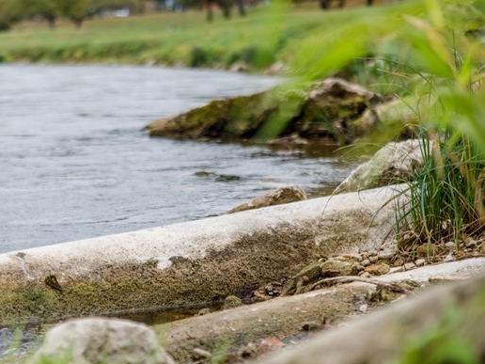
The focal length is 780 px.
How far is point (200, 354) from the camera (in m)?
3.723
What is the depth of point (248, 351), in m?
3.586
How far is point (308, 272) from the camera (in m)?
5.023
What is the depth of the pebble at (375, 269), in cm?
489.5
